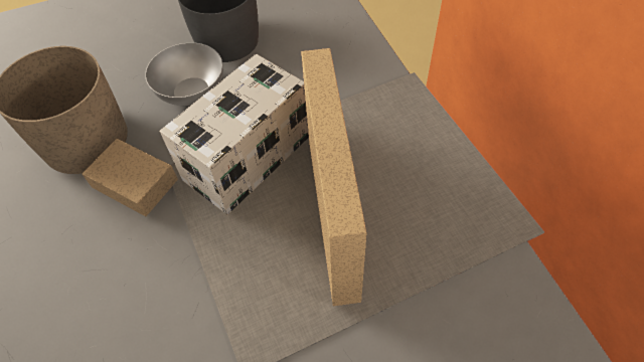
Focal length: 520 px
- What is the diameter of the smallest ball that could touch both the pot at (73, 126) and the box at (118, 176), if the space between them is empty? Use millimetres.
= 7
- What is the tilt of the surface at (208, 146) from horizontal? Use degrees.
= 0
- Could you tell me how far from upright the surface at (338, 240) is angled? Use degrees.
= 2
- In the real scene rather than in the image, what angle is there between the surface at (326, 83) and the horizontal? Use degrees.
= 0
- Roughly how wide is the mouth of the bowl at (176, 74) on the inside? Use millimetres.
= 102
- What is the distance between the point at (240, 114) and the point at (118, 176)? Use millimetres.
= 171
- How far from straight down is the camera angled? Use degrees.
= 34
